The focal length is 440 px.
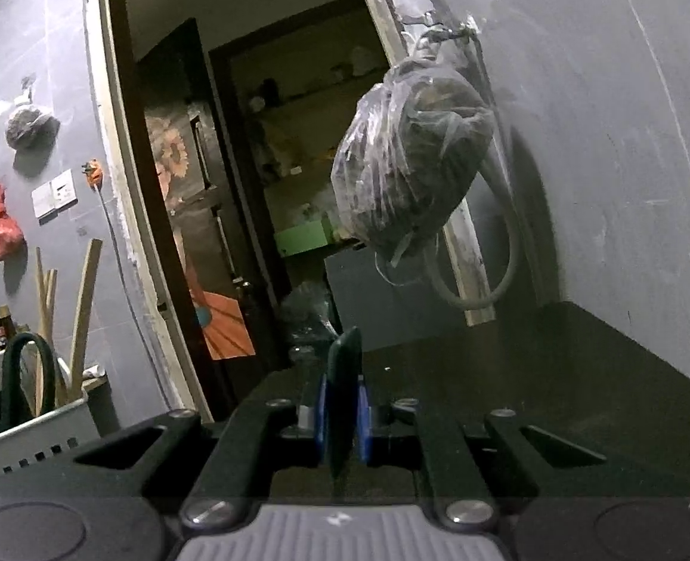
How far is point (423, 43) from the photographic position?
0.673m

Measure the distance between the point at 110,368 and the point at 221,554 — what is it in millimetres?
1224

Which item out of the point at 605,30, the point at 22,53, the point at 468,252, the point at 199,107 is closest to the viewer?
the point at 605,30

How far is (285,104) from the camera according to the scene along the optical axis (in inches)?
86.40

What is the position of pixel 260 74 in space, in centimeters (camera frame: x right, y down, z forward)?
(-46.3, -112.6, 221.9)

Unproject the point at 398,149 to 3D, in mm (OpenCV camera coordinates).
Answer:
(73, -177, 581)

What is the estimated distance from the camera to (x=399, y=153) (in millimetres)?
582

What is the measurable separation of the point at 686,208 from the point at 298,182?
2.110 metres

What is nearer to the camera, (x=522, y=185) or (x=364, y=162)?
(x=364, y=162)

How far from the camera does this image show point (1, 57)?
101.9 centimetres

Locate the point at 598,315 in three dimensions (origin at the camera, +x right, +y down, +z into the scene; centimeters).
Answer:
(31.9, 4.5, 49.3)

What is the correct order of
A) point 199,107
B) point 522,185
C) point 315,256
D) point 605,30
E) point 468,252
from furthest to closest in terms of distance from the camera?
point 315,256
point 199,107
point 468,252
point 522,185
point 605,30

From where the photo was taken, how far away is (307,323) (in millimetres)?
2005

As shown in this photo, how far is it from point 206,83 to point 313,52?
2.307ft

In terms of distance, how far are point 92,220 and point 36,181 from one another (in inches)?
10.66

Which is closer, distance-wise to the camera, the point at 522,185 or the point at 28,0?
the point at 522,185

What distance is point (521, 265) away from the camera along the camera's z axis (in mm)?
790

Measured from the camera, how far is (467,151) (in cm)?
58.2

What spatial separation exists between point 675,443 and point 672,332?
0.125 m

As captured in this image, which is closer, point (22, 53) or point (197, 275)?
point (22, 53)

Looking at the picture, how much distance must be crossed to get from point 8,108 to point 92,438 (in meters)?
1.413

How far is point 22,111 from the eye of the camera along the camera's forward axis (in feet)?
3.054

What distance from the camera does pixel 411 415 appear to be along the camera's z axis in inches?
3.66
